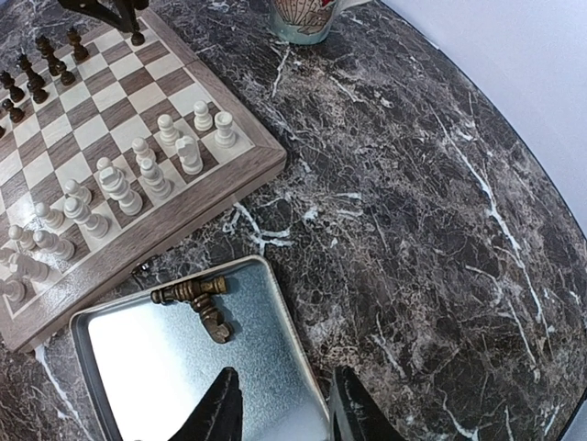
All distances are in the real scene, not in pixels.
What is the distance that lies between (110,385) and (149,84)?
0.268 metres

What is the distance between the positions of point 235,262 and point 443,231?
196mm

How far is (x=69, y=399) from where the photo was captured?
18.5 cm

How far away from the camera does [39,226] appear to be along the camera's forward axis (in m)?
0.206

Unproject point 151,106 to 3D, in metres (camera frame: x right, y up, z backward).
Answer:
(-0.121, 0.104, -0.255)

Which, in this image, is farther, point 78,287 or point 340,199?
point 340,199

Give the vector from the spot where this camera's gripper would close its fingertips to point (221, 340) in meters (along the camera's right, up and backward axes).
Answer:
(-0.046, -0.033, -0.117)

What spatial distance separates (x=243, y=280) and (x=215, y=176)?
0.273 ft

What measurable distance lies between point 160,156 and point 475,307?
31.3cm

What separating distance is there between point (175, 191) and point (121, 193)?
0.158ft

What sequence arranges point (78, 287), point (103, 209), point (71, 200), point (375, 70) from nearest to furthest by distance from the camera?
point (71, 200), point (78, 287), point (103, 209), point (375, 70)

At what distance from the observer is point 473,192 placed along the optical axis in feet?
0.975

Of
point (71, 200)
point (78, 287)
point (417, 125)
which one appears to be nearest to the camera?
point (71, 200)

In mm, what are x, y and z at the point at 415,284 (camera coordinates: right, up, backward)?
(114, -55, -255)

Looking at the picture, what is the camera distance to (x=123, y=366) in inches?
8.01

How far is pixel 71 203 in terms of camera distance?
0.169m

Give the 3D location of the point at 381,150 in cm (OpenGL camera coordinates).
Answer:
(9.6, 7.0, -29.8)

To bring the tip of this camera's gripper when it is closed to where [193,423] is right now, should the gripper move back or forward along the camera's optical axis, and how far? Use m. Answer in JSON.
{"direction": "back", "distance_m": 0.032}

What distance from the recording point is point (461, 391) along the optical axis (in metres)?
0.225

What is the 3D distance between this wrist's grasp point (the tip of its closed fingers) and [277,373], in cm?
13.9

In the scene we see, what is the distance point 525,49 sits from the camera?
0.947 feet

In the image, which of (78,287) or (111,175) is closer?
(111,175)

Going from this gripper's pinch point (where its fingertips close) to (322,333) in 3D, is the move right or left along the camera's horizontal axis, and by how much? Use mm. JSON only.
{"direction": "right", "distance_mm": 29}

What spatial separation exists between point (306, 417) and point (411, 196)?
0.709ft

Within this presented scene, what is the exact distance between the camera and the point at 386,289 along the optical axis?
0.821 feet

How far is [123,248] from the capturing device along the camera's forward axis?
0.211 metres

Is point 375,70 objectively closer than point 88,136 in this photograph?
No
